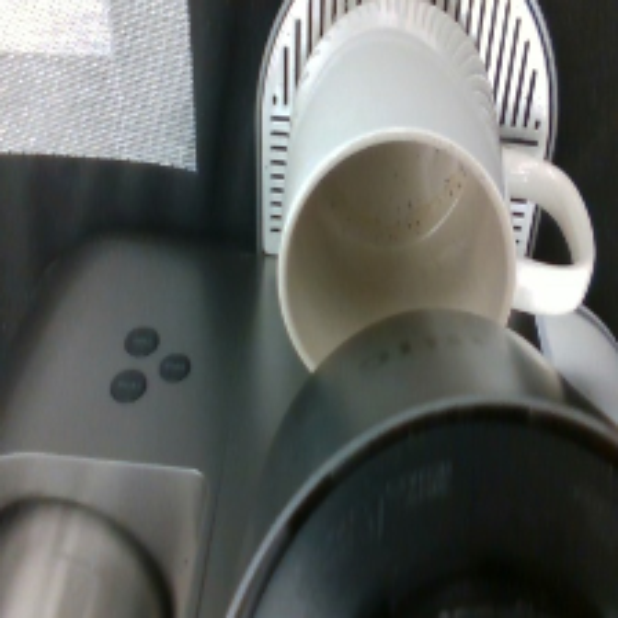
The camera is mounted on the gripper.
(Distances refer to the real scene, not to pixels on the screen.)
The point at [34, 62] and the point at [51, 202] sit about 2.3 inches from each other.
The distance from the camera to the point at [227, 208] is 15.4 inches.
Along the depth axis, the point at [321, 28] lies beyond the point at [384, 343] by 5.9 inches.
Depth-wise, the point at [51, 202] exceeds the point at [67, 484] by 4.1 inches.
